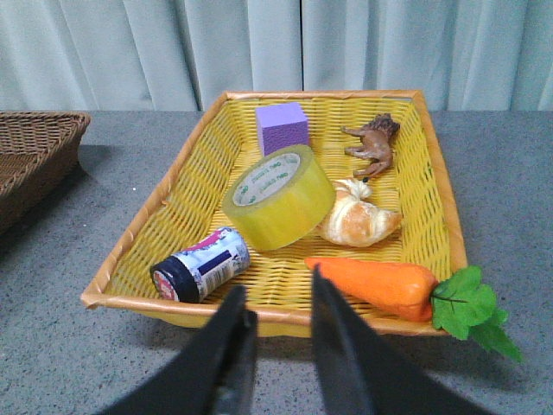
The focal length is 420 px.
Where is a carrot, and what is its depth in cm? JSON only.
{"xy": [376, 285], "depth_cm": 33.0}
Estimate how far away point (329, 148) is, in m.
0.601
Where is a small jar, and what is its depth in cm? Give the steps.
Position in the image: (200, 264)
Opposite edges: (159, 292), (245, 244)
Apparent size = sqrt((245 - 159)^2 + (292 - 244)^2) = 98 px
Physical size: about 8.6 cm
Distance from the camera = focal length * physical size / apparent size = 420 * 8.6 / 98 = 36.9 cm
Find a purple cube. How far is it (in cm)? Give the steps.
Position in the image: (282, 127)
Opposite edges: (258, 132), (307, 125)
Apparent size = sqrt((307 - 258)^2 + (132 - 125)^2) = 49 px
Physical size: about 6.4 cm
Distance from the camera = focal length * physical size / apparent size = 420 * 6.4 / 49 = 54.9 cm
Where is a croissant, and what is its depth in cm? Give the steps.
Position in the image: (359, 221)
Opposite edges: (333, 207), (397, 229)
Apparent size = sqrt((397 - 333)^2 + (229 - 207)^2) = 68 px
Physical size: about 6.7 cm
Distance from the camera = focal length * physical size / apparent size = 420 * 6.7 / 68 = 41.4 cm
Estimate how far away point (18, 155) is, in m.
0.661
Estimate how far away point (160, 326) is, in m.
0.386
